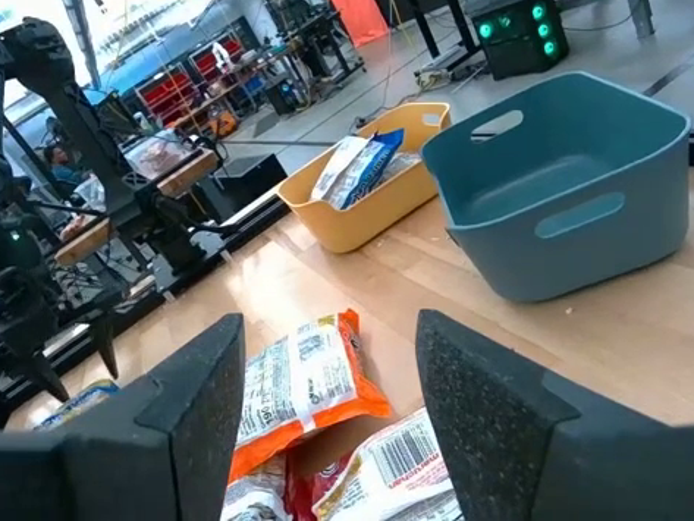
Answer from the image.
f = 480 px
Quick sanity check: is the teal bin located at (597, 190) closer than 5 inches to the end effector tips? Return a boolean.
false
